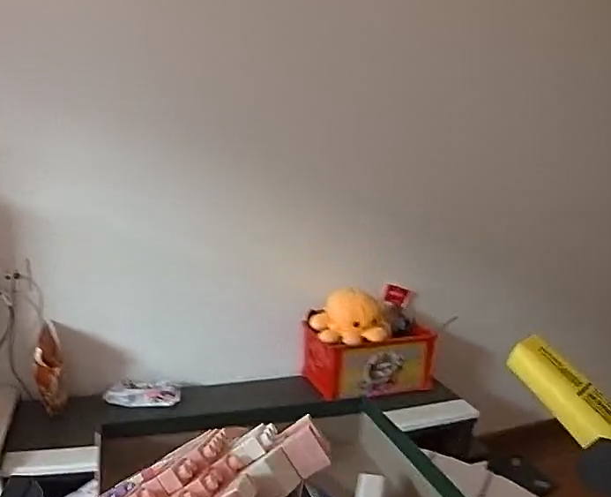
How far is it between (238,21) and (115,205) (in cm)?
59.4

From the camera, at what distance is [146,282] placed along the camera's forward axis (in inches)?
53.26

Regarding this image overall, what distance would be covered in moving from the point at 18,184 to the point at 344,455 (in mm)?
1072

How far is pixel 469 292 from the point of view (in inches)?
68.01

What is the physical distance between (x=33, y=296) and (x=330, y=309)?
76.5 centimetres

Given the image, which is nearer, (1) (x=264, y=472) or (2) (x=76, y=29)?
(1) (x=264, y=472)

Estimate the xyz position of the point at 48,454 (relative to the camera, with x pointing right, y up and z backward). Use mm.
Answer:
(-543, -439, -1012)

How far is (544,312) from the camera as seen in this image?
1.87 metres

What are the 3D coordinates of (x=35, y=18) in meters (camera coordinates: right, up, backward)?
(-0.627, 0.617, -1.173)

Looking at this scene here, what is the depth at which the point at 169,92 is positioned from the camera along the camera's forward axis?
1321 mm

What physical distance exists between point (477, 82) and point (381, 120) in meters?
0.41

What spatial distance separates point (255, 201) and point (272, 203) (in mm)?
49

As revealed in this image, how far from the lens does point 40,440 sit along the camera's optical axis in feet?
3.50

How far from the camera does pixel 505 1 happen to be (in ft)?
5.50

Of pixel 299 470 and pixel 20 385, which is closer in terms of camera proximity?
pixel 299 470

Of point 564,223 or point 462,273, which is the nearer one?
point 462,273

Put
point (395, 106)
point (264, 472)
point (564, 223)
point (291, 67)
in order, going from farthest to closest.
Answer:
point (564, 223) → point (395, 106) → point (291, 67) → point (264, 472)

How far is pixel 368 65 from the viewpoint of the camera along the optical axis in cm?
151.2

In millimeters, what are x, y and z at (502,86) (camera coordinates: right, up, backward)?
(685, 549, -1695)

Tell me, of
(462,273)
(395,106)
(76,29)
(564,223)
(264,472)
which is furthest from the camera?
(564,223)

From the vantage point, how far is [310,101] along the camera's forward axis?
4.788ft

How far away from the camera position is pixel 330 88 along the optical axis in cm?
147.7

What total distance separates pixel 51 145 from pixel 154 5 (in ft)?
1.50
